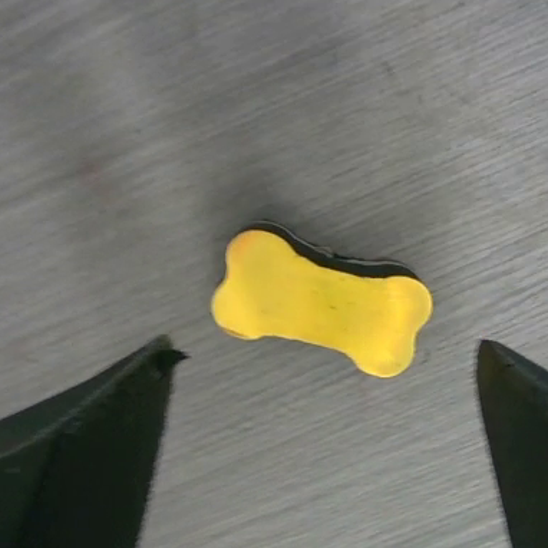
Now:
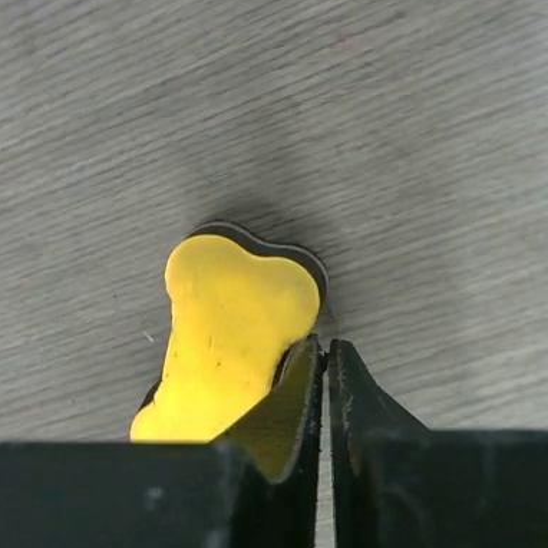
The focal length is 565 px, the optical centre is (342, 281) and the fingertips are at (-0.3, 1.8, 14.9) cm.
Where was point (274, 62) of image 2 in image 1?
[376, 38]
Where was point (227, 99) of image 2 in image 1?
[340, 66]
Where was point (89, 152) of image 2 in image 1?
[231, 110]
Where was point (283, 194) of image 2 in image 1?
[365, 141]
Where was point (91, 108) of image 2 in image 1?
[236, 75]
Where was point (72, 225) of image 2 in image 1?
[213, 170]
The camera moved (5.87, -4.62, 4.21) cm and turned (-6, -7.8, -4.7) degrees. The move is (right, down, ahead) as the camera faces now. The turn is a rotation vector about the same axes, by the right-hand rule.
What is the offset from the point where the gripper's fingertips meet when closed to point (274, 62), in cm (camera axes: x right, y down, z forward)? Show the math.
In image 1: (376, 38)
Lens distortion: small
Without the rotation = (376, 38) rotated by (6, 7.8, 4.7) degrees = (482, -35)
Disparity in x = 482 - 274 = 208 px
Pixels from centre = 482 - 342 = 140 px
Depth = (focal length * move right - pixels from centre * move ahead) / disparity = (565 * 5.87 - 140 * 4.21) / 208 = (3316.55 - 589.4) / 208 = 2727.15 / 208 = 13.1 cm
Right of the camera = (x - centre x) * depth / focal length = (274 - 342) * 13.1 / 565 = -1.6 cm
Down from the camera = (y - centre y) * depth / focal length = (62 - 281) * 13.1 / 565 = -5.1 cm
Offset = (right, down, depth) - fingertips = (-1.6, -5.1, 13.1) - (-0.3, 1.8, 14.9) = (-1.3, -6.9, -1.8) cm
Between the fingers? no
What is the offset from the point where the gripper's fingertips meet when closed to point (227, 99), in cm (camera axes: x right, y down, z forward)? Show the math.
In image 1: (340, 66)
Lens distortion: small
Without the rotation = (340, 66) rotated by (6, 7.8, 4.7) degrees = (440, -4)
Disparity in x = 440 - 227 = 213 px
Pixels from centre = 440 - 342 = 98 px
Depth = (focal length * move right - pixels from centre * move ahead) / disparity = (565 * 5.87 - 98 * 4.21) / 213 = (3316.55 - 412.58) / 213 = 2903.97 / 213 = 13.6 cm
Right of the camera = (x - centre x) * depth / focal length = (227 - 342) * 13.6 / 565 = -2.8 cm
Down from the camera = (y - centre y) * depth / focal length = (99 - 281) * 13.6 / 565 = -4.4 cm
Offset = (right, down, depth) - fingertips = (-2.8, -4.4, 13.6) - (-0.3, 1.8, 14.9) = (-2.5, -6.2, -1.3) cm
Between the fingers? no
